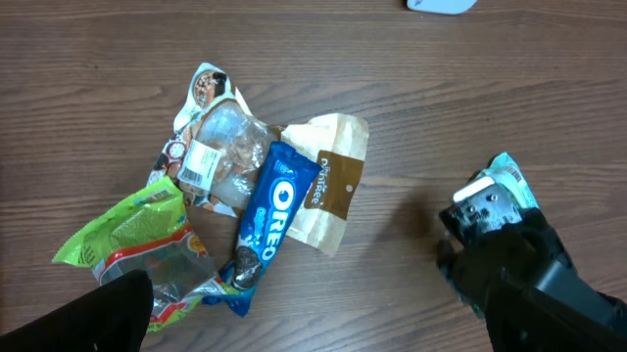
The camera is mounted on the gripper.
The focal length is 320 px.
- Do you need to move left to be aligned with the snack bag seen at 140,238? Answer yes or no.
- Yes.
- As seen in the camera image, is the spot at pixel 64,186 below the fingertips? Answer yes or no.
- No.
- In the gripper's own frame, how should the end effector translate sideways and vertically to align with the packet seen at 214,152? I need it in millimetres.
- 105 millimetres left, then 50 millimetres down.
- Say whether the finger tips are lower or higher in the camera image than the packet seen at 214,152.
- Lower.
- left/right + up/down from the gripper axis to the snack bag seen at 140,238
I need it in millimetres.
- 170 millimetres left, then 117 millimetres down.
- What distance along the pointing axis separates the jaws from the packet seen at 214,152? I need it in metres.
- 0.237 metres.
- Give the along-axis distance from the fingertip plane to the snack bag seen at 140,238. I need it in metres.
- 0.180 metres.
